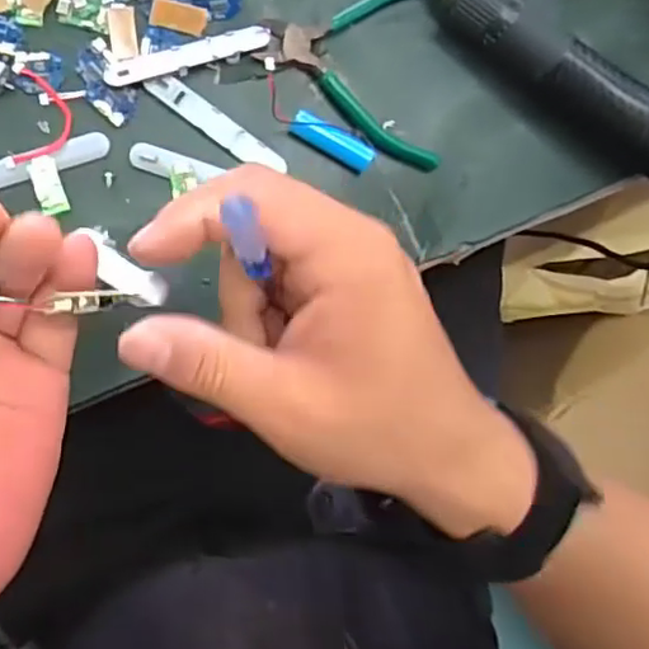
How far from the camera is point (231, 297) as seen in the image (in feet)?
0.903

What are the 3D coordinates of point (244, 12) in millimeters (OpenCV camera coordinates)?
(-47, -180, 398)

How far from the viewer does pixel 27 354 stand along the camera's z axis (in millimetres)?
246

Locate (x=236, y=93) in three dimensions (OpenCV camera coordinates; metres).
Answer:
(-0.052, -0.134, 0.403)

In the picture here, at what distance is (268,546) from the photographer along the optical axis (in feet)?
1.498

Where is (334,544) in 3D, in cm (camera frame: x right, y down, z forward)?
(0.2, 12.9, 45.6)

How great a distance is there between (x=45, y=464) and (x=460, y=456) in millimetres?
143

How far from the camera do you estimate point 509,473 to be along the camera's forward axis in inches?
10.69

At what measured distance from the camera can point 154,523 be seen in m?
0.472

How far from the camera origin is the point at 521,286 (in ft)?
2.651

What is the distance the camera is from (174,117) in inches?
15.47

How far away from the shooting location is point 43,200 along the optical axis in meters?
0.378

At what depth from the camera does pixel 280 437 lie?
0.795 ft

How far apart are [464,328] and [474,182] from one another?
26.5 centimetres
